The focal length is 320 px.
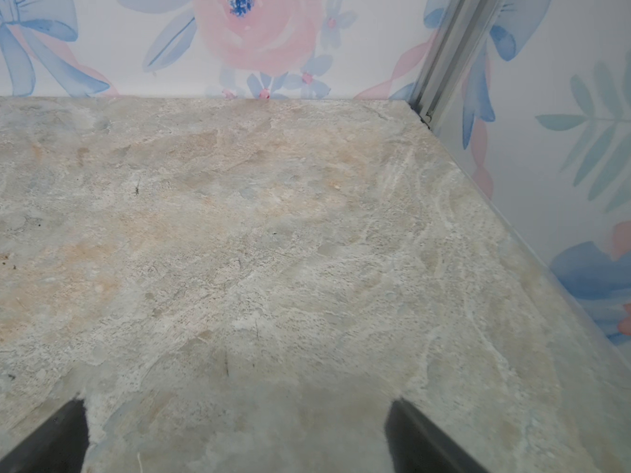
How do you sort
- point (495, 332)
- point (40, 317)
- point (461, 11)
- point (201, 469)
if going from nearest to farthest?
point (201, 469) < point (40, 317) < point (495, 332) < point (461, 11)

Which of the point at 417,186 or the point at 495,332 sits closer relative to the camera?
the point at 495,332

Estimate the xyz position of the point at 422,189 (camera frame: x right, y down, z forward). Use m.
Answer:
(0.091, -0.039, 0.314)

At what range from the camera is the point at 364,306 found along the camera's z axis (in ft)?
0.723

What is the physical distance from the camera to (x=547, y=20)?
1.129ft

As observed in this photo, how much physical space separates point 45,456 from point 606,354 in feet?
0.959

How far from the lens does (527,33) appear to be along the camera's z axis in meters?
0.360

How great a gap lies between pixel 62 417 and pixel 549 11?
17.74 inches

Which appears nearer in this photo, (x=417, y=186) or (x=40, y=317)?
(x=40, y=317)

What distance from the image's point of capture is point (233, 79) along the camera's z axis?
1.270 ft

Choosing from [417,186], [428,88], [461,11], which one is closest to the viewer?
[417,186]

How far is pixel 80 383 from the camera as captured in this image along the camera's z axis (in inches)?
5.90

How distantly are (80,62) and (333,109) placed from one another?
30.5cm

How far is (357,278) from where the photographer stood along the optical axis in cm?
23.4

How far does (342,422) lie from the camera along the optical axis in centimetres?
17.2

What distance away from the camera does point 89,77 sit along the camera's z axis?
33.7cm

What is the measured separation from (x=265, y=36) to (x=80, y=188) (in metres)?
0.264

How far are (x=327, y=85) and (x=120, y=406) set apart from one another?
400 millimetres

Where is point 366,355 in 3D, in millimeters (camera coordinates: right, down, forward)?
(28, 66, 198)

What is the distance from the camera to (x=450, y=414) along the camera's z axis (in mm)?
189

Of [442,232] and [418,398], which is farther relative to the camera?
[442,232]

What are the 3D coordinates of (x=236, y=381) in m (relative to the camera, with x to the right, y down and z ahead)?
(-0.045, 0.075, 0.171)

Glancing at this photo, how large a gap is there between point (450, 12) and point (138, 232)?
1.356ft
